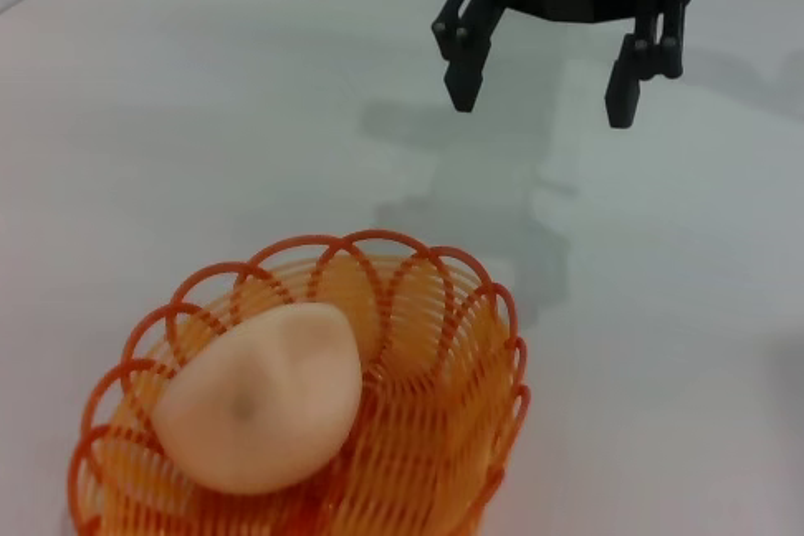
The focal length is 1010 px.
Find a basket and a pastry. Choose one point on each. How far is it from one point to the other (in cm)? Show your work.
Basket: pixel (454, 406), depth ≈ 36.5 cm
Pastry: pixel (260, 397), depth ≈ 31.8 cm
Difference in the image plane ≈ 6.4 cm
Depth difference = 36.5 − 31.8 = 4.7 cm
Straight-line distance = √(difference in the image plane² + depth difference²) = √(6.4² + 4.7²) = 7.9 cm
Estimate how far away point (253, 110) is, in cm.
58.9
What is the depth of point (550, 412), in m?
0.38
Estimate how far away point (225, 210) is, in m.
0.49
